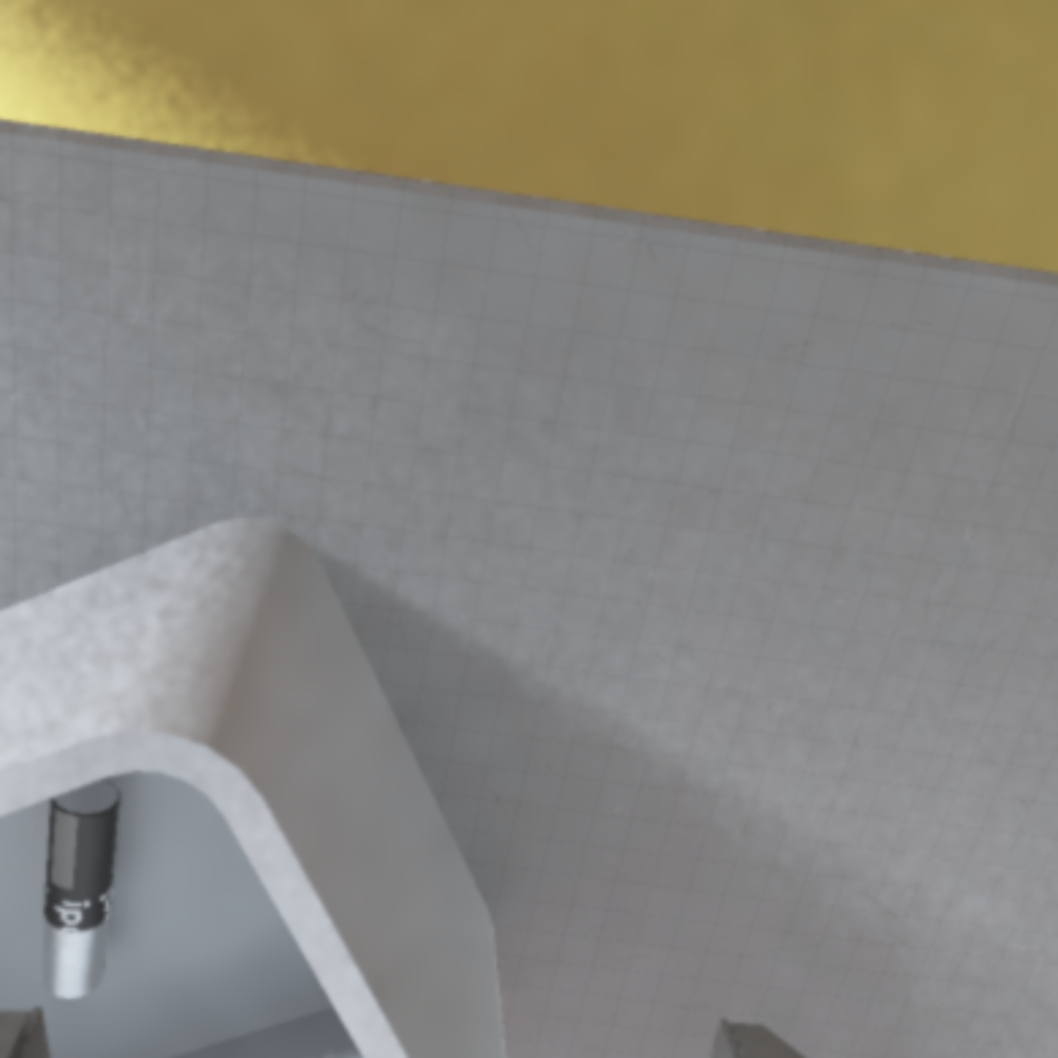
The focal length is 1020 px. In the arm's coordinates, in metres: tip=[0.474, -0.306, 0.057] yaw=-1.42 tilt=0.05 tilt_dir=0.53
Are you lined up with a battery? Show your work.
Battery: at (80, 888)
Where the gripper would land: (395, 699)
Error right in the image ≈ -0.066 m
Error up in the image ≈ -0.037 m
Image right, in the arm's axes = (cos(yaw), sin(yaw)) = (cos(-1.42), sin(-1.42)) = (0.150, -0.989)
Image up, in the arm's axes = (-sin(yaw), cos(yaw)) = (0.989, 0.150)
Move = error right × image right + error up × image up = -0.066 × (0.150, -0.989) + (-0.037) × (0.989, 0.150) = (-0.046, 0.060) m
Goal = tip + move = (0.474, -0.306) + (-0.046, 0.060) = (0.428, -0.246) m
Distance to move = √((-0.046)² + 0.060²) = 0.076 m
Lined up (within 0.02 m)? 0.076 ≥ 0.02, so no
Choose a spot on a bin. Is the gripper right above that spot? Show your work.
Bin: at (204, 1013)
Where the gripper would land: (395, 699)
Error right in the image ≈ -0.045 m
Error up in the image ≈ -0.085 m
Image right, in the arm's axes = (cos(yaw), sin(yaw)) = (cos(-1.42), sin(-1.42)) = (0.150, -0.989)
Image up, in the arm's axes = (-sin(yaw), cos(yaw)) = (0.989, 0.150)
Move = error right × image right + error up × image up = -0.045 × (0.150, -0.989) + (-0.085) × (0.989, 0.150) = (-0.091, 0.032) m
Goal = tip + move = (0.474, -0.306) + (-0.091, 0.032) = (0.383, -0.274) m
Distance to move = √((-0.091)² + 0.032²) = 0.096 m
Lined up (within 0.02 m)? 0.096 ≥ 0.02, so no
